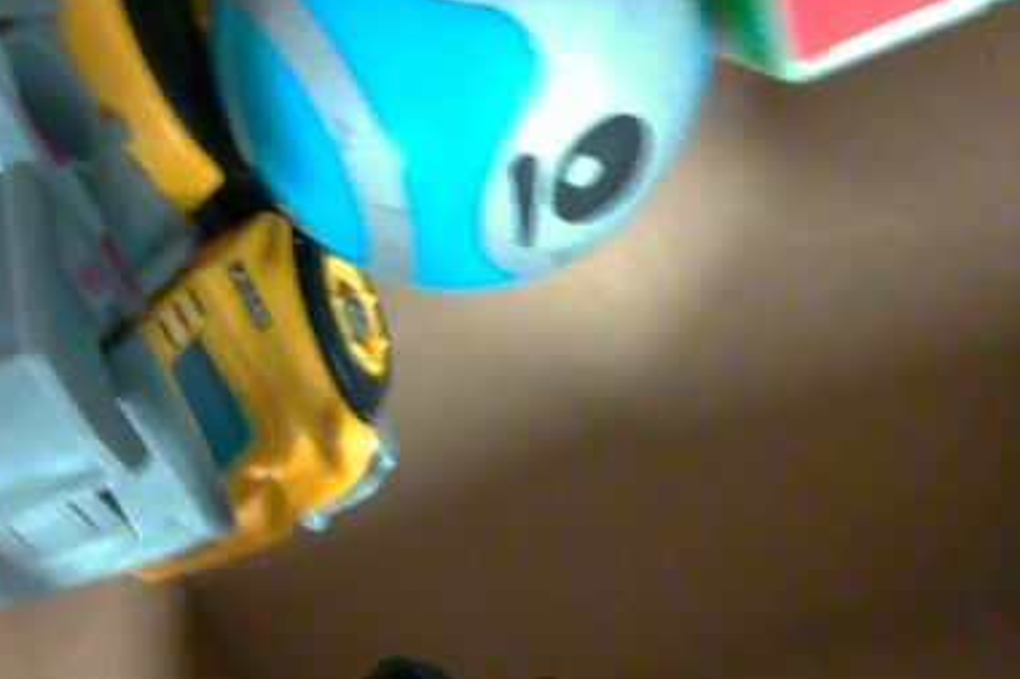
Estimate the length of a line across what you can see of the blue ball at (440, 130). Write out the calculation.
True size ≈ 5.2 cm
Opposite edges: (234, 130), (688, 130)
Apparent size = 688 - 234 = 454 px
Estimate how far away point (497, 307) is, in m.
0.157
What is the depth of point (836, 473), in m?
0.169
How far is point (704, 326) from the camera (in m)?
0.157
